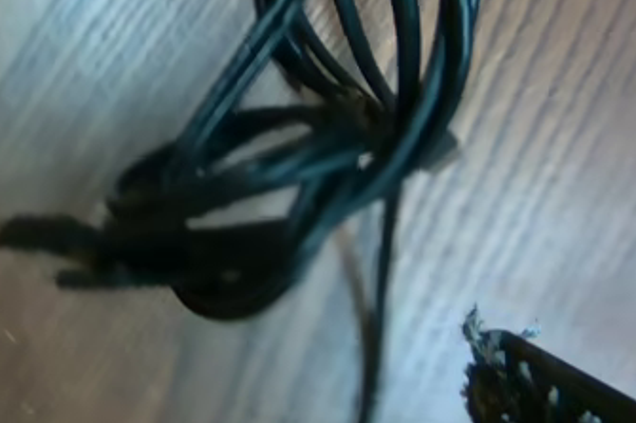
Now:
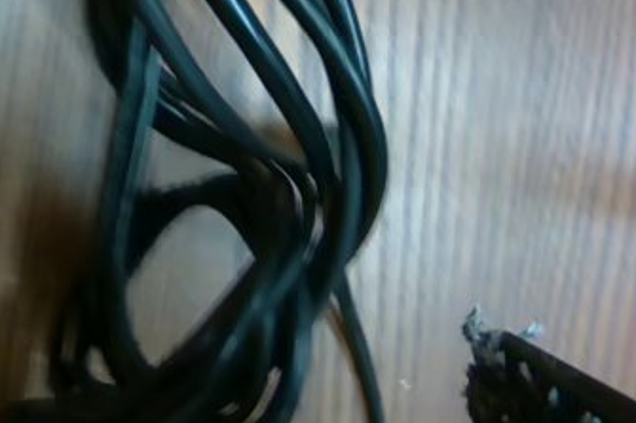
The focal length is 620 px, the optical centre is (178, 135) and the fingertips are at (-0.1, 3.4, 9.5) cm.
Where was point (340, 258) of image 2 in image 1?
[387, 170]
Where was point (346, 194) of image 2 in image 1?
[420, 98]
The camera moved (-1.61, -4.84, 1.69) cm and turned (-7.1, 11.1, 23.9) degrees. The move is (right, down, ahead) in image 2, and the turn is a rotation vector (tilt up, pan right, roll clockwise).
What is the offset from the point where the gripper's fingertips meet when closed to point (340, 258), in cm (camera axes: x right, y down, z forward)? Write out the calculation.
Match in image 1: (387, 170)
Lens distortion: small
Without the rotation = (387, 170) rotated by (7.1, -11.1, -23.9) degrees = (245, 35)
Shift in y = 35 - 258 = -223 px
Pixels from centre = 35 - 135 = -100 px
Depth = (focal length × move down - pixels from centre × move ahead) / shift = (620 × (-4.84) - (-100) × 1.69) / (-223) = (-3000.8 - (-169)) / (-223) = -2831.8 / (-223) = 12.7 cm
Right of the camera = (x - centre x) × depth / focal length = (340 - 178) × 12.7 / 620 = 3.3 cm
Down from the camera = (y - centre y) × depth / focal length = (258 - 135) × 12.7 / 620 = 2.5 cm
From the fingertips = (right, down, depth) - fingertips = (3.3, 2.5, 12.7) - (-0.1, 3.4, 9.5) = (3.4, -0.9, 3.2) cm
Between the fingers? no
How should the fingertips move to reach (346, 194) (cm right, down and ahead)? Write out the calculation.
Match in image 1: (420, 98)
Lens distortion: small
Without the rotation = (420, 98) rotated by (7.1, -11.1, -23.9) degrees = (247, -43)
Shift in y = -43 - 194 = -237 px
Pixels from centre = -43 - 135 = -178 px
Depth = (focal length × move down - pixels from centre × move ahead) / shift = (620 × (-4.84) - (-178) × 1.69) / (-237) = (-3000.8 - (-300.82)) / (-237) = -2699.98 / (-237) = 11.4 cm
Right of the camera = (x - centre x) × depth / focal length = (346 - 178) × 11.4 / 620 = 3.1 cm
Down from the camera = (y - centre y) × depth / focal length = (194 - 135) × 11.4 / 620 = 1.1 cm
From the fingertips = (right, down, depth) - fingertips = (3.1, 1.1, 11.4) - (-0.1, 3.4, 9.5) = (3.2, -2.3, 1.9) cm
Between the fingers? no
